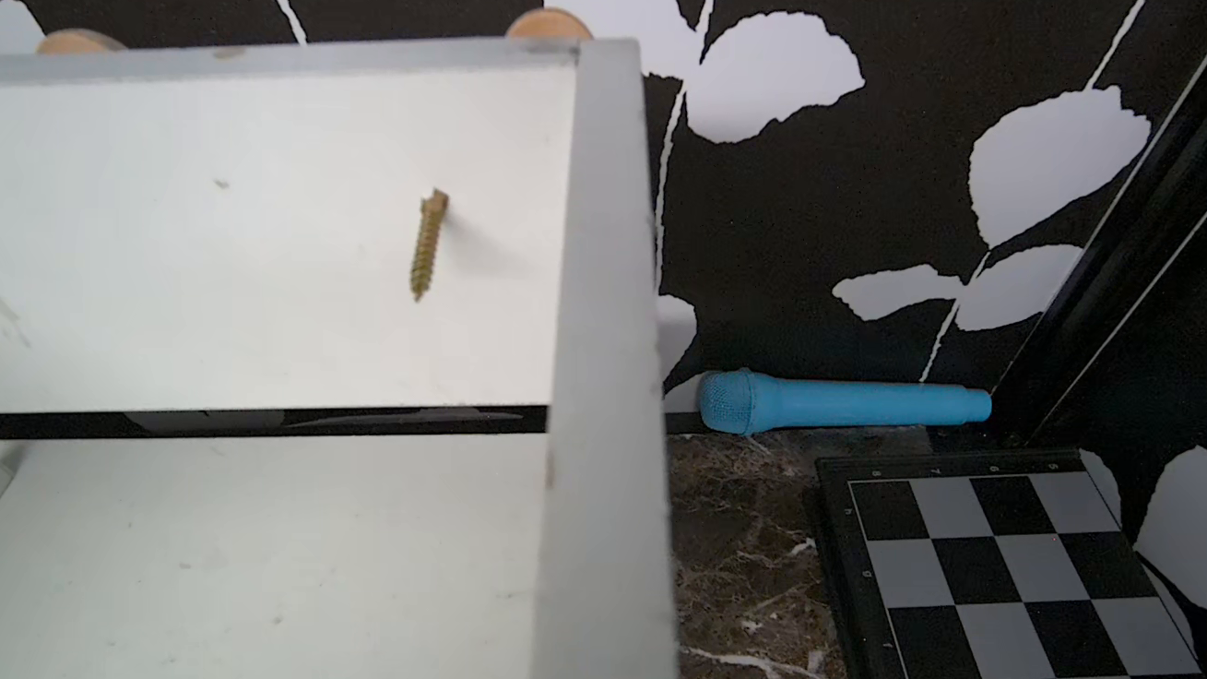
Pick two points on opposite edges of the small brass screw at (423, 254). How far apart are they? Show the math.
Real span ≈ 2.0 cm
Opposite edges: (414, 296), (437, 189)
Span in the image = √((437 − 414)² + (296 − 189)²) = 109 px
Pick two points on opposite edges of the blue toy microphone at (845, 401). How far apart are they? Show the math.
Real span ≈ 23.7 cm
Opposite edges: (698, 401), (990, 401)
Span in the image = 990 − 698 = 292 px
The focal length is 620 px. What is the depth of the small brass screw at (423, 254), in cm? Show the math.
Depth = focal length × real span / span in the image = 620 × 2.0 / 109 = 11.4 cm
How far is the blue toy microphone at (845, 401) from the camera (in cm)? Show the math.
Depth = focal length × real span / span in the image = 620 × 23.7 / 292 = 50.3 cm
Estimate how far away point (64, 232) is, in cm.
13.1
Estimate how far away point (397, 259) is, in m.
0.13
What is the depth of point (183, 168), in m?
0.12
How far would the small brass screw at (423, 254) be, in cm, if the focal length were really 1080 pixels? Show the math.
Depth = focal length × real span / span in the image = 1080 × 2.0 / 109 = 19.8 cm
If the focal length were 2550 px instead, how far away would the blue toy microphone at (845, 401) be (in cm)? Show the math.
Depth = focal length × real span / span in the image = 2550 × 23.7 / 292 = 207.0 cm
